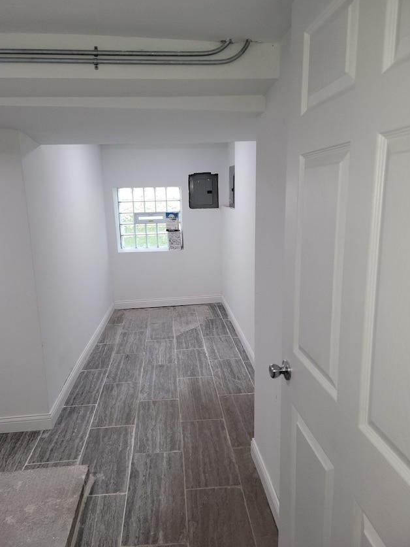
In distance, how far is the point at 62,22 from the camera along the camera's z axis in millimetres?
1244

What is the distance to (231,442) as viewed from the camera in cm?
246

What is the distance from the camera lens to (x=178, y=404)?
2913mm

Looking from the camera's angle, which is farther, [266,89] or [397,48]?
[266,89]

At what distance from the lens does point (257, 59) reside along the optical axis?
1.47 meters

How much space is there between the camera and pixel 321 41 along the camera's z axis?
0.95 m

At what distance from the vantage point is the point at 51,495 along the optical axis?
1.94m

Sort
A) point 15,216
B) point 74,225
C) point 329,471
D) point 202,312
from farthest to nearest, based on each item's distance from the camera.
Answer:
1. point 202,312
2. point 74,225
3. point 15,216
4. point 329,471

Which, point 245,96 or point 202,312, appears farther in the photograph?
point 202,312

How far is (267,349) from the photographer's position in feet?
6.33

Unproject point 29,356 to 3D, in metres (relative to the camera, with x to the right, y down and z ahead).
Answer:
(-1.21, 0.57, 2.50)

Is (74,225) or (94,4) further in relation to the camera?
(74,225)

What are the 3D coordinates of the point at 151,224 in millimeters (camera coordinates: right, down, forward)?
(-771, -701, 5224)

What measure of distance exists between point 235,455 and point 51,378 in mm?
1410

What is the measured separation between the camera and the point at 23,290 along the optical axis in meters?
2.40

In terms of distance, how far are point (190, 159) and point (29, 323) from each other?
324 centimetres

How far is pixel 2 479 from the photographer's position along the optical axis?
6.68 feet

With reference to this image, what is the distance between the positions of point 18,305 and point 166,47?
1.84 metres

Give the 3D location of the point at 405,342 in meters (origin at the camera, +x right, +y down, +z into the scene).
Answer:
(0.37, 0.13, 0.67)

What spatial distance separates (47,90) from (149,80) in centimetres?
44

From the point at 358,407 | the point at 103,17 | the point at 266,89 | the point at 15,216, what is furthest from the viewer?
the point at 15,216

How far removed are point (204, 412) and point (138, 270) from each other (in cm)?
281

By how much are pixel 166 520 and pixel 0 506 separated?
33.6 inches
